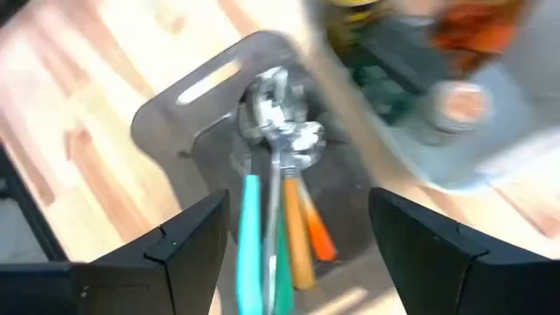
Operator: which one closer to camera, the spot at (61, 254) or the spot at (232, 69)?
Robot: spot at (232, 69)
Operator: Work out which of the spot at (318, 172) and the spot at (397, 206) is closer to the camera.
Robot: spot at (397, 206)
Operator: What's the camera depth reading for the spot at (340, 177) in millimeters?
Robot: 263
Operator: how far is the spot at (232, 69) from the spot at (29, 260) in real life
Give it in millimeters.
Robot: 312
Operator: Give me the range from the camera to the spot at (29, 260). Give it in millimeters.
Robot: 313
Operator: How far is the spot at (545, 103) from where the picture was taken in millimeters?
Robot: 236
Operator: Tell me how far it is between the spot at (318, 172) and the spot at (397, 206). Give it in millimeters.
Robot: 180
